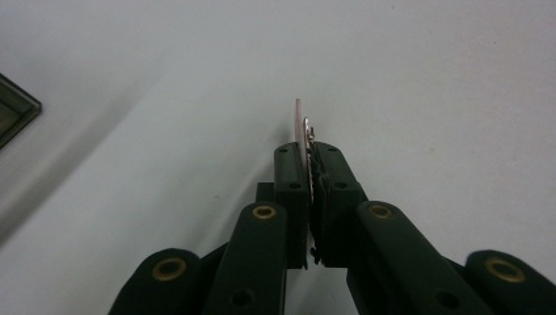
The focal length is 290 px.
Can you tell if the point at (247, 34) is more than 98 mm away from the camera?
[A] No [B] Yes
B
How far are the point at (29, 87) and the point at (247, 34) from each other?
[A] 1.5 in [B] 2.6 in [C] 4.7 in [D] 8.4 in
C
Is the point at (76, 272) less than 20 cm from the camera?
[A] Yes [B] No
A
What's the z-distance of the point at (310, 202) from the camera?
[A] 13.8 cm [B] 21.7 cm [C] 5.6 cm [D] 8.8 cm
D
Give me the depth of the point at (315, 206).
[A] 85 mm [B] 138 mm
A
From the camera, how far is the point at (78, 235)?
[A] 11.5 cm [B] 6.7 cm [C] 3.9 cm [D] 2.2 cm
A
